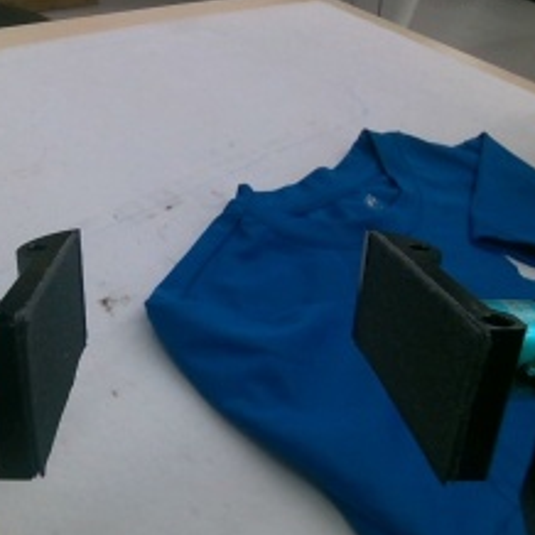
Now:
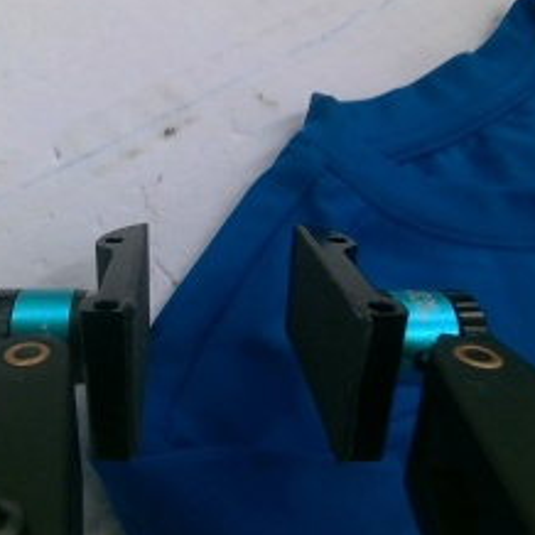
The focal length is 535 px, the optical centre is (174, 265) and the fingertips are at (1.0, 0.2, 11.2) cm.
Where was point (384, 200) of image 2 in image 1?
[278, 227]
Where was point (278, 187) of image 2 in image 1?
[222, 221]
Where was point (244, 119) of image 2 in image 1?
[206, 201]
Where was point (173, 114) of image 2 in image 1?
[170, 200]
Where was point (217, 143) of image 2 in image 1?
[192, 211]
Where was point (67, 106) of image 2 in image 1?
[118, 198]
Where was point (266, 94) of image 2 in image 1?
[217, 191]
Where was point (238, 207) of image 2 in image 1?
[204, 233]
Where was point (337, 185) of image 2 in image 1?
[252, 220]
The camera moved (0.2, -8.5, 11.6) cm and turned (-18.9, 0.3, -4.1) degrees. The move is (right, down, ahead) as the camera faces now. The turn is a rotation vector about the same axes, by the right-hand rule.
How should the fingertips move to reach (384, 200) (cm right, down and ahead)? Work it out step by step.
In image 1: (278, 227)
Lens distortion: small
Corrected for the turn = (278, 227) rotated by (18.9, -0.3, 4.1) degrees = (293, 47)
Parallax in y = 47 - 200 = -153 px
Pixels from centre = 47 - 265 = -218 px
Depth = (focal length * move down - pixels from centre * move ahead) / parallax = (535 * (-8.5) - (-218) * 11.6) / (-153) = (-4547.5 - (-2528.8)) / (-153) = -2018.7 / (-153) = 13.2 cm
Right of the camera = (x - centre x) * depth / focal length = (384 - 174) * 13.2 / 535 = 5.2 cm
Down from the camera = (y - centre y) * depth / focal length = (200 - 265) * 13.2 / 535 = -1.6 cm
Offset = (right, down, depth) - fingertips = (5.2, -1.6, 13.2) - (1.0, 0.2, 11.2) = (4.2, -1.8, 2.0) cm
Between the fingers? no
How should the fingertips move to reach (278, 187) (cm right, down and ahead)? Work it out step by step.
In image 1: (222, 221)
Lens distortion: small
Corrected for the turn = (222, 221) rotated by (18.9, -0.3, 4.1) degrees = (233, 35)
Parallax in y = 35 - 187 = -152 px
Pixels from centre = 35 - 265 = -230 px
Depth = (focal length * move down - pixels from centre * move ahead) / parallax = (535 * (-8.5) - (-230) * 11.6) / (-152) = (-4547.5 - (-2668)) / (-152) = -1879.5 / (-152) = 12.4 cm
Right of the camera = (x - centre x) * depth / focal length = (278 - 174) * 12.4 / 535 = 2.4 cm
Down from the camera = (y - centre y) * depth / focal length = (187 - 265) * 12.4 / 535 = -1.8 cm
Offset = (right, down, depth) - fingertips = (2.4, -1.8, 12.4) - (1.0, 0.2, 11.2) = (1.4, -2.0, 1.2) cm
Between the fingers? no
